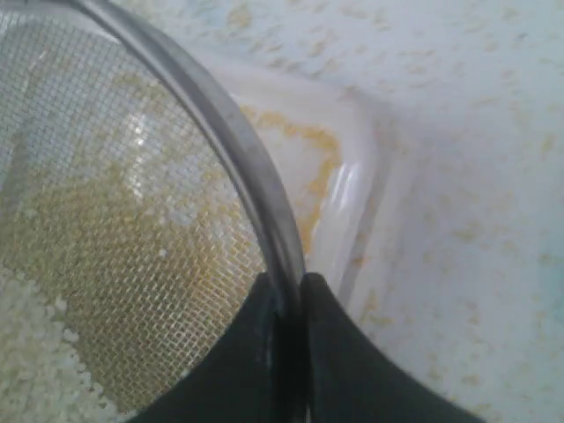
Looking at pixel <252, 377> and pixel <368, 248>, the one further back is pixel <368, 248>.
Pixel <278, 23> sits 0.186 m from the camera.
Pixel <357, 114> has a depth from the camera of 0.183 m.
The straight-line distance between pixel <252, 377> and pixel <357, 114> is 0.134 m.
